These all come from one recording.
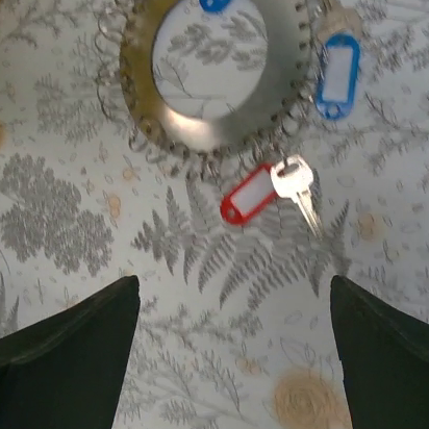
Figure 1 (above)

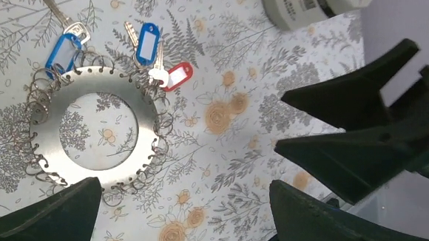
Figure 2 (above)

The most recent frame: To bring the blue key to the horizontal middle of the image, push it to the right.
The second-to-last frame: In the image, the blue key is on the right.
